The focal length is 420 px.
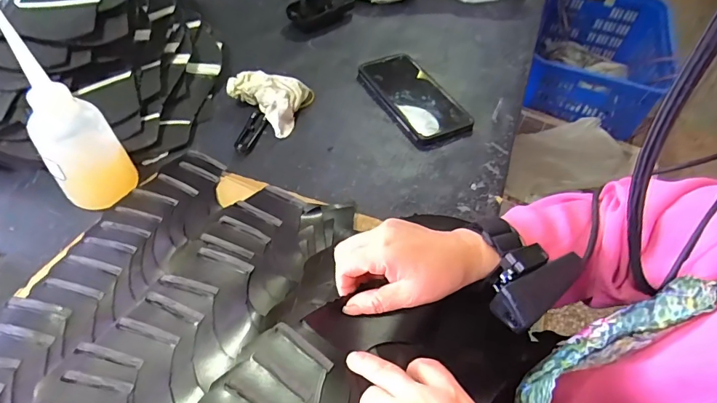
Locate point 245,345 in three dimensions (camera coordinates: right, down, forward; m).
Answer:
(-0.083, 0.105, 0.305)

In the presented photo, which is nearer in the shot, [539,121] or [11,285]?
[11,285]

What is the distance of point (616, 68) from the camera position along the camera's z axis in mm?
1446

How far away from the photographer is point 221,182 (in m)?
0.417

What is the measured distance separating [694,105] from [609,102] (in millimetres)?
428

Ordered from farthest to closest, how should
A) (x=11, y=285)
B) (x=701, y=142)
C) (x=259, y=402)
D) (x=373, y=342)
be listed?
(x=701, y=142), (x=11, y=285), (x=373, y=342), (x=259, y=402)

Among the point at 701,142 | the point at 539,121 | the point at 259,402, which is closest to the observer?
the point at 259,402

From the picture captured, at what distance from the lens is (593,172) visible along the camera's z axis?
1295mm

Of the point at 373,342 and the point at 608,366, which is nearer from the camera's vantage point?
the point at 608,366

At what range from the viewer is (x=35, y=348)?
0.995 ft

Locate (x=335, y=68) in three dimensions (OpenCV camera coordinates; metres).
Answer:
(-0.031, -0.181, 0.571)

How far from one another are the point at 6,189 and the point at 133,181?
4.89 inches

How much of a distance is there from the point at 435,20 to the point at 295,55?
23.6 cm

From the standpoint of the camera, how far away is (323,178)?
1.467ft

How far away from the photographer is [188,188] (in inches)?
16.02

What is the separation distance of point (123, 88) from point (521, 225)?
42.4 centimetres

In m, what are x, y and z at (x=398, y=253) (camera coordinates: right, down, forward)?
(0.029, 0.037, 0.300)

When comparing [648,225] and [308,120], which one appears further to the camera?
[308,120]

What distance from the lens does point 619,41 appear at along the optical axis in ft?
5.471

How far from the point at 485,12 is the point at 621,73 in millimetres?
1053

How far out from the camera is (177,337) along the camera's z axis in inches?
12.19

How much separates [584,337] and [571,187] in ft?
3.822

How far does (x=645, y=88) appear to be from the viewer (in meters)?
1.207
